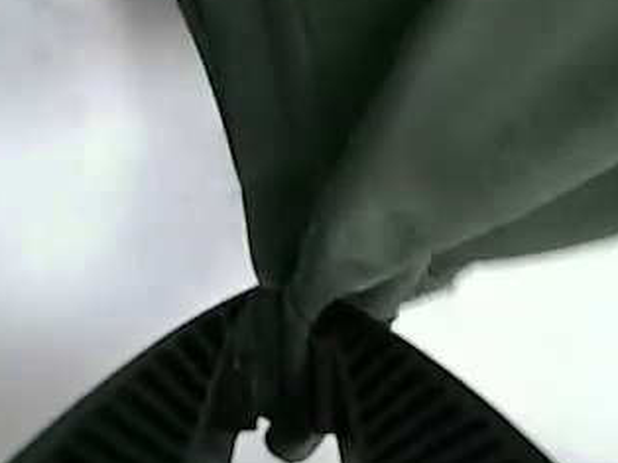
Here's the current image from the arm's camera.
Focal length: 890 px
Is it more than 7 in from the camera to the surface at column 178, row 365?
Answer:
nope
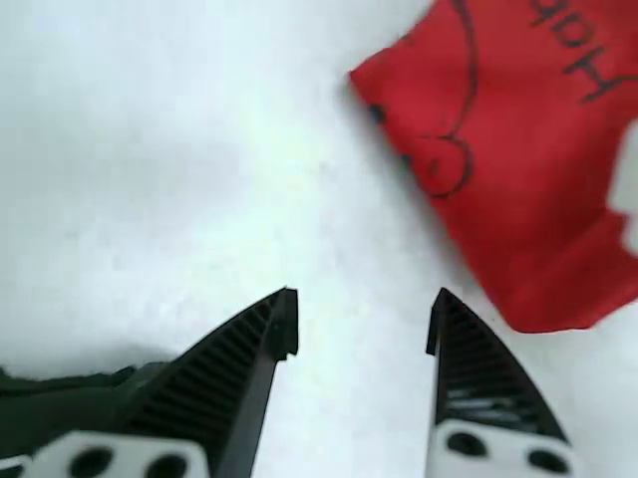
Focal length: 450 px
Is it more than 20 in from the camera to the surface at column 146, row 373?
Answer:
nope
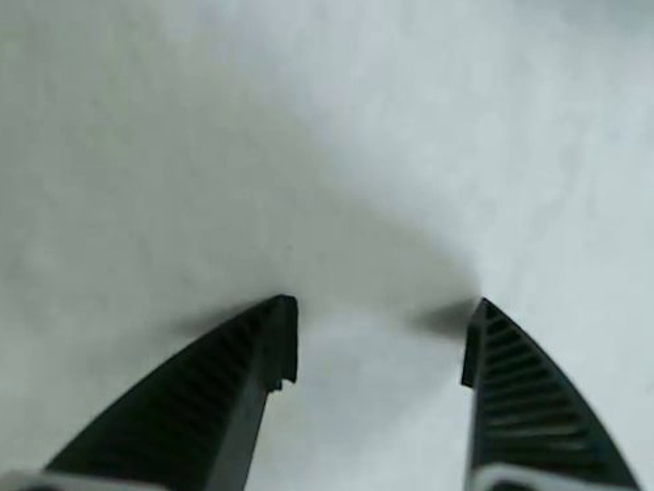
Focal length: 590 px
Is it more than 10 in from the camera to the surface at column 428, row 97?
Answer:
nope
